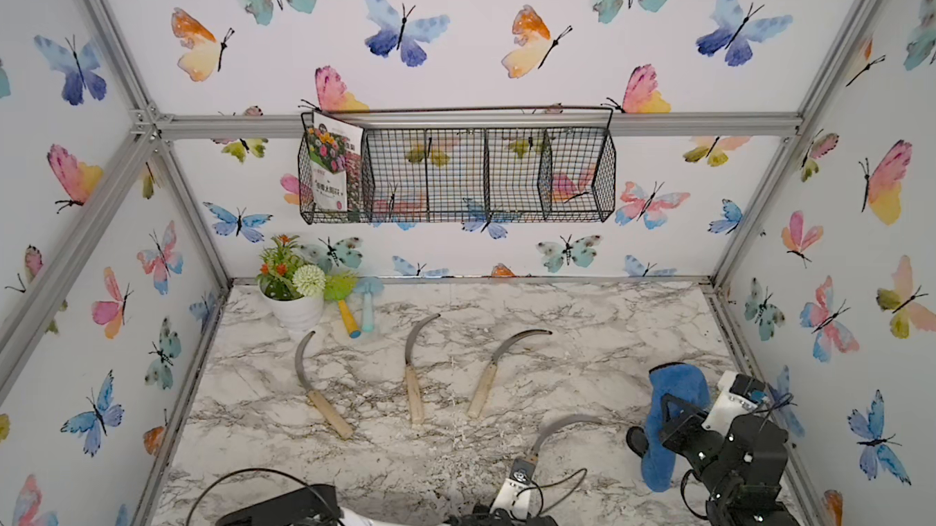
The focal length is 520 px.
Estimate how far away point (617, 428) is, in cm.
98.7
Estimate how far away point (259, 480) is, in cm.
92.4
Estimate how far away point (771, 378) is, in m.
1.089
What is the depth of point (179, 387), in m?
1.096
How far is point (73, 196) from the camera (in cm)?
80.3
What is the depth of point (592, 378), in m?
1.060
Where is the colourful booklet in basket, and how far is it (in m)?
(331, 138), 0.886 m
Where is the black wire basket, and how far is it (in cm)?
(466, 162), 98.7 cm
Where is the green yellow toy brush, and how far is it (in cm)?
(338, 288), 119.8 cm
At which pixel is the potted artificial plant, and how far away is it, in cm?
(292, 287), 102.9 cm
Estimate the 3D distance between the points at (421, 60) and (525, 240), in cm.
45.8
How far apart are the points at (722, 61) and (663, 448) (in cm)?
66.7
